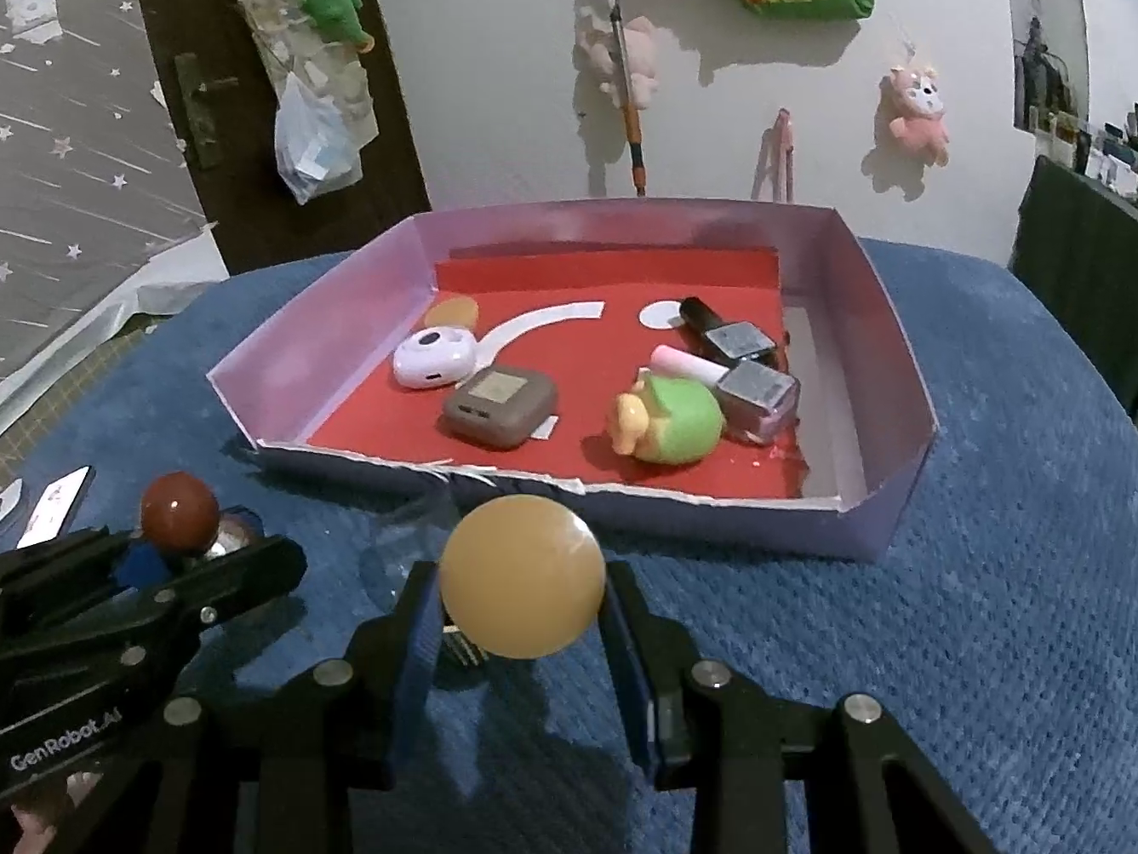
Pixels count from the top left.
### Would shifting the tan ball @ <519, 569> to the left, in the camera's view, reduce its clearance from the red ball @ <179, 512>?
Yes

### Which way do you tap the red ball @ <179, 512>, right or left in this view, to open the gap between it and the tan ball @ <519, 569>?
Left

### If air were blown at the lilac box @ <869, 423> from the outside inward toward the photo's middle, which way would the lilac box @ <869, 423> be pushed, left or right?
Left

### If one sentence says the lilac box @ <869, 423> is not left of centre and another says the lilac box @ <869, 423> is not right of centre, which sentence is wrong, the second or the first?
The second

